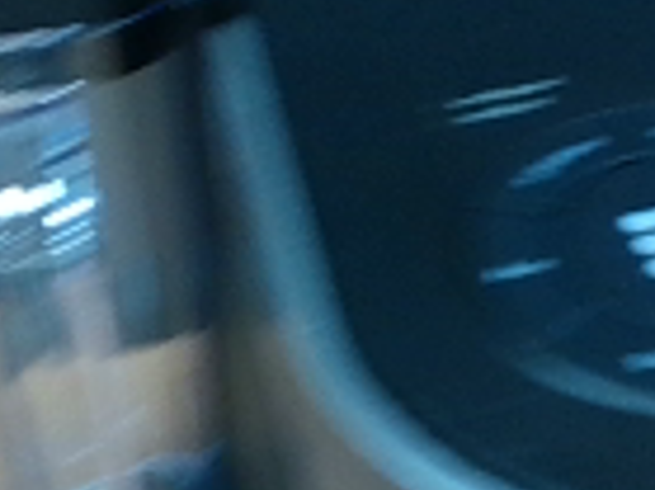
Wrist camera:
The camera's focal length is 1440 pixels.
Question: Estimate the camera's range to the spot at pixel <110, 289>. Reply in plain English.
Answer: Looks like 300 mm.

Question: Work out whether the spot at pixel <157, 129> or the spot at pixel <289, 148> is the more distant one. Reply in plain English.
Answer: The more distant is the spot at pixel <157, 129>.

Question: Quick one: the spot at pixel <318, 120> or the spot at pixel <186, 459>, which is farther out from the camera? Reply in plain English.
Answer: The spot at pixel <186, 459> is the farther one.

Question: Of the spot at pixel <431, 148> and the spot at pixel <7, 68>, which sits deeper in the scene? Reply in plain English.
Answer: I think the spot at pixel <7, 68>.

